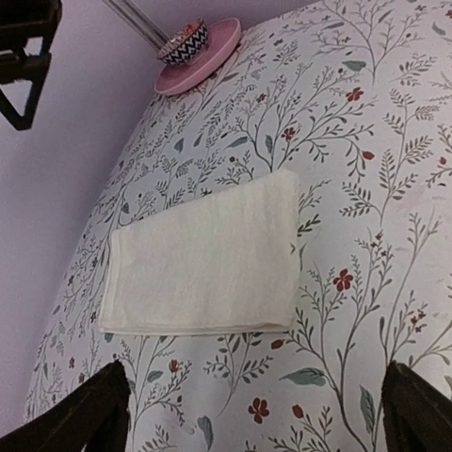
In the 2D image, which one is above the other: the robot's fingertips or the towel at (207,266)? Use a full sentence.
The towel at (207,266) appears above the robot's fingertips in the 2D image.

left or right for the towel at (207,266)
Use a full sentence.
Horizontally, the towel at (207,266) is offset from the gripper to the left.

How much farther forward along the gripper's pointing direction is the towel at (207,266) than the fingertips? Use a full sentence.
Along the tool axis, the towel at (207,266) sits beyond the tool tip by 16.6 cm.

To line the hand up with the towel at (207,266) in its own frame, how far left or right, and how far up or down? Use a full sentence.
To line the gripper up with the towel at (207,266) in its own frame, it should move 4.1 cm to the left and 6.4 cm down.

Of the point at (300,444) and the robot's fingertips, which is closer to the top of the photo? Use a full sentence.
The robot's fingertips are nearer the top of the photo than the point at (300,444).

